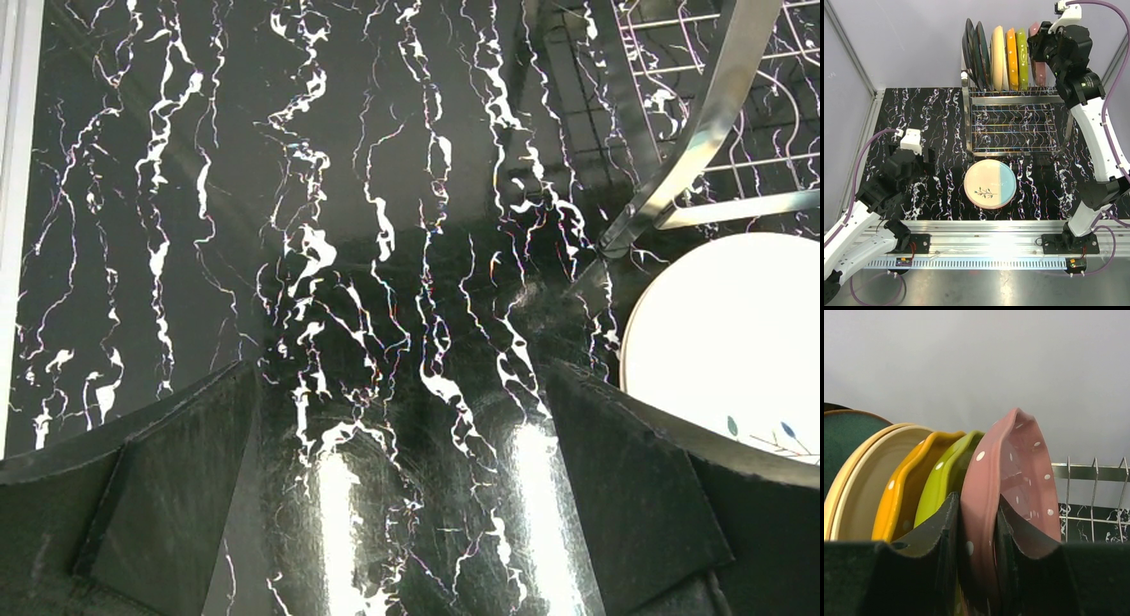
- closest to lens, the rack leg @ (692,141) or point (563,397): Point (563,397)
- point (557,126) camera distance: 40 centimeters
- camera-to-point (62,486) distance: 7 centimeters
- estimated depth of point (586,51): 42 centimeters
